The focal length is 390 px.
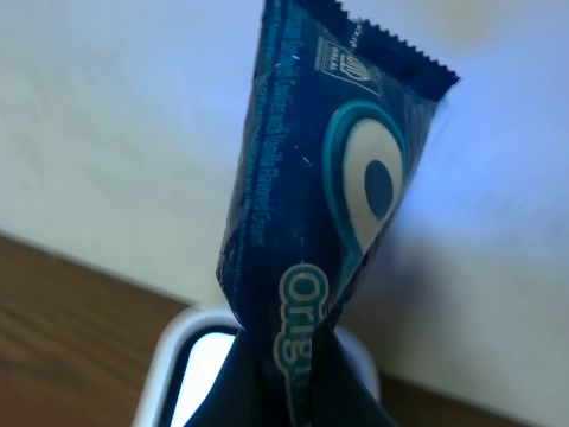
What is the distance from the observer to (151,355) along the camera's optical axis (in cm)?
22.5

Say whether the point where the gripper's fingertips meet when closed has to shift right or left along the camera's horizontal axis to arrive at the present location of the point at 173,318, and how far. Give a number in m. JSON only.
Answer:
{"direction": "left", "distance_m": 0.069}

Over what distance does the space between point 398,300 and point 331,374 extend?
0.628 feet

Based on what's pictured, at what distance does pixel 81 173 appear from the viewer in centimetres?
26.3

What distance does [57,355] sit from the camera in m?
0.217

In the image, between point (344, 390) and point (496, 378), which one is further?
point (496, 378)

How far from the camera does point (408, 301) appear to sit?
0.806 feet

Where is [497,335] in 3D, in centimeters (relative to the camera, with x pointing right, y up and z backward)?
(13.3, -7.6, -24.1)

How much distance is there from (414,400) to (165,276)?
0.176 meters

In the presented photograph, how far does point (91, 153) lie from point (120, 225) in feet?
0.174

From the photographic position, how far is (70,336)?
0.742ft

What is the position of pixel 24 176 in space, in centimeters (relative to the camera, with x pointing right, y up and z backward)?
(-18.5, 2.7, -26.8)

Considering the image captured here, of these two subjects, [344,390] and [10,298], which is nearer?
[344,390]

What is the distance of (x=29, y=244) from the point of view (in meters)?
0.265

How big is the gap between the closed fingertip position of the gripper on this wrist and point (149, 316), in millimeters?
174

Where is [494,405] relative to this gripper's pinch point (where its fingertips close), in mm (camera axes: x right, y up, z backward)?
(136, -87, -151)

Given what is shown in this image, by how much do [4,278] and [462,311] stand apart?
11.60 inches

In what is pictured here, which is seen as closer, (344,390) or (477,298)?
(344,390)

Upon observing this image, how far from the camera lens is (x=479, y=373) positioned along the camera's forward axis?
0.245m

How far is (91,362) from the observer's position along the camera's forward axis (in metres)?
0.217

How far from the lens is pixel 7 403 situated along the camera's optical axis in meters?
0.196

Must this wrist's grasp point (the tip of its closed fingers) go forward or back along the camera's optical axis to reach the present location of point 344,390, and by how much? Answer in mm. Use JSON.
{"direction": "back", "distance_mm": 32}

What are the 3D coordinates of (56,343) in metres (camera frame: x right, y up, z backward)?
(-0.134, -0.076, -0.221)

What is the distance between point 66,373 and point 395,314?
19.7cm

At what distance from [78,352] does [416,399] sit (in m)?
0.203
